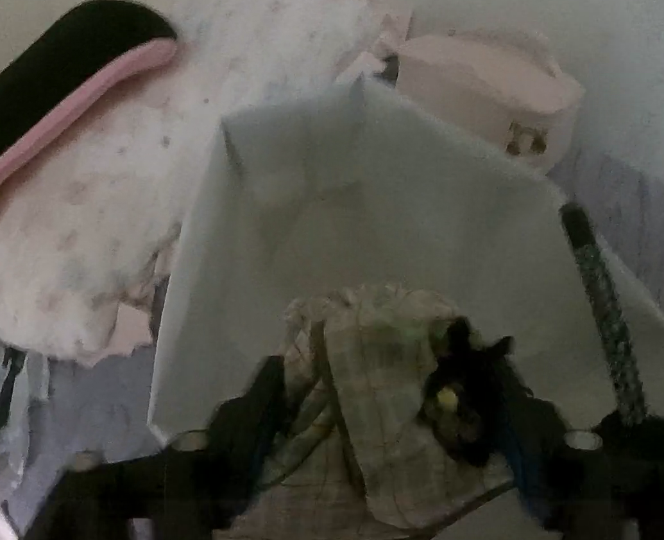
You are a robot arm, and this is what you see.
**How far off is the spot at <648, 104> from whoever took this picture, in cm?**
35.2 centimetres

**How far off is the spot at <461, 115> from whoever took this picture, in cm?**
34.7 centimetres

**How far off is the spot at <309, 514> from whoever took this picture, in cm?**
8.4 centimetres

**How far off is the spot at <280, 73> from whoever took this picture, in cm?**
41.5 centimetres

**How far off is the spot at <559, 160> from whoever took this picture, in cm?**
38.1 centimetres

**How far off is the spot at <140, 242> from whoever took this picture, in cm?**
33.1 centimetres

